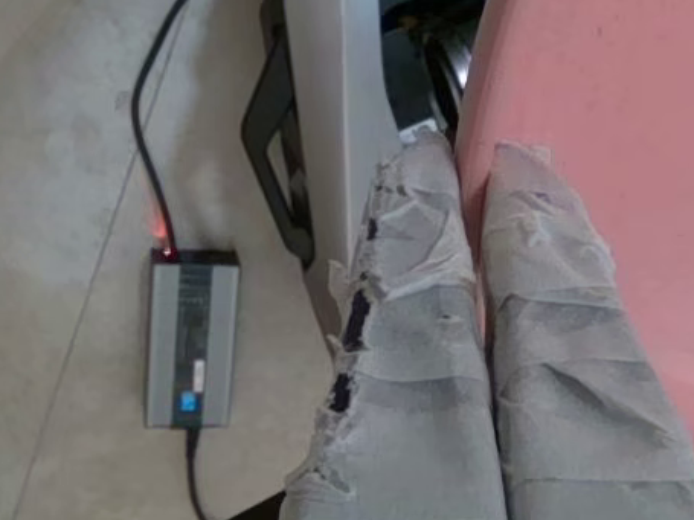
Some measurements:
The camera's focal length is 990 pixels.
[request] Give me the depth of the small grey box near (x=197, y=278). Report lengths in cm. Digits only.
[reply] 112.5
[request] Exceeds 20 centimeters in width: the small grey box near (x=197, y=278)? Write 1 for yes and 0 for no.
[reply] 0
